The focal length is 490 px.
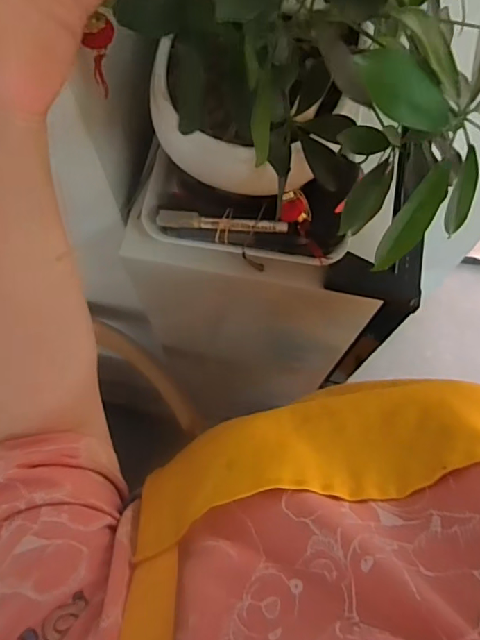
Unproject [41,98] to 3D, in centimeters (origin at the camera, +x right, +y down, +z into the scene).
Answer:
(-9.5, -10.6, 23.5)

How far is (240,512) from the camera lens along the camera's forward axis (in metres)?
0.274

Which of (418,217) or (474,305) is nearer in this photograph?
(418,217)

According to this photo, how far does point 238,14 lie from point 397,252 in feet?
0.430

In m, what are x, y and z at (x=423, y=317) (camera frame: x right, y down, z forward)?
(0.614, -0.008, 1.644)

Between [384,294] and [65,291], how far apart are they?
332mm

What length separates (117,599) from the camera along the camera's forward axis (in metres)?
0.238

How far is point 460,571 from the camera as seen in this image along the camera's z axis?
0.214 metres

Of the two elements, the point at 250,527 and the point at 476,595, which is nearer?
the point at 476,595

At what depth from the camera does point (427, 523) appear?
0.241m

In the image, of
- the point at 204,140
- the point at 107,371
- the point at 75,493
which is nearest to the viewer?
the point at 75,493

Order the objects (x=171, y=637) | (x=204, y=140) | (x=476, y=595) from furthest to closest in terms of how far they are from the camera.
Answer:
(x=204, y=140), (x=171, y=637), (x=476, y=595)

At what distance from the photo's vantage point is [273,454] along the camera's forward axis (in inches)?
11.32

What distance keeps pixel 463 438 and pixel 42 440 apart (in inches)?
9.76

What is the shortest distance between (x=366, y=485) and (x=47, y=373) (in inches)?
7.70

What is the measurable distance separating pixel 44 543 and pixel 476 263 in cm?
170.6

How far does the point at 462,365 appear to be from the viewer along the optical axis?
1.575 meters

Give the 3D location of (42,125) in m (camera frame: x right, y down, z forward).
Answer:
(-0.097, -0.096, 0.242)

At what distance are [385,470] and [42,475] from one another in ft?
0.649

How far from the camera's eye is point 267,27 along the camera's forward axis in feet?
0.799

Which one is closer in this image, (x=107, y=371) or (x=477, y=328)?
(x=107, y=371)

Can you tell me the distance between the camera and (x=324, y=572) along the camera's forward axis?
23.5cm

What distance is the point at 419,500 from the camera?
0.254 meters
